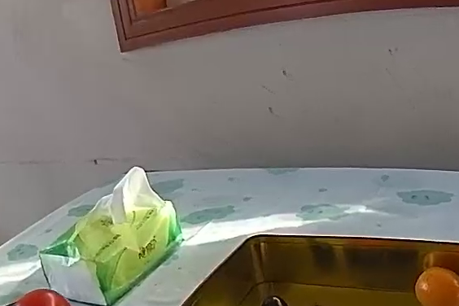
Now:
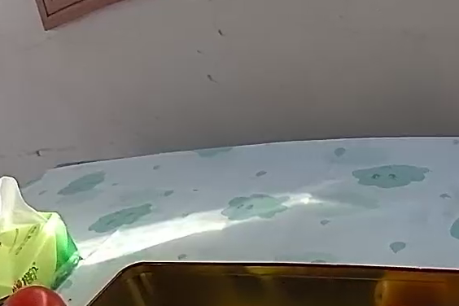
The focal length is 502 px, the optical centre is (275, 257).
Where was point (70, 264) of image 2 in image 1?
[176, 243]
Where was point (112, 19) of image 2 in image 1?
[188, 50]
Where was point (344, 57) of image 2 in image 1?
[387, 103]
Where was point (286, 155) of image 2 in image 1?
[341, 178]
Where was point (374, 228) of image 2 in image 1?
[415, 230]
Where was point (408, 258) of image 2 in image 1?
hidden
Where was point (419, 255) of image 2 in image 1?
hidden
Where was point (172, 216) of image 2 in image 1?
[255, 216]
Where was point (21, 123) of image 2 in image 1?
[84, 133]
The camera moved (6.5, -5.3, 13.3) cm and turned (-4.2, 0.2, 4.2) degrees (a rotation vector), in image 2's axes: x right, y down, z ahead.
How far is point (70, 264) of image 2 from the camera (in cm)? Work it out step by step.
Match in image 1: (176, 243)
Lens distortion: too large to triangulate
Depth ≈ 41.6 cm
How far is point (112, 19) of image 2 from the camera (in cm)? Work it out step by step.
Match in image 1: (188, 50)
Lens distortion: too large to triangulate
Depth ≈ 71.7 cm
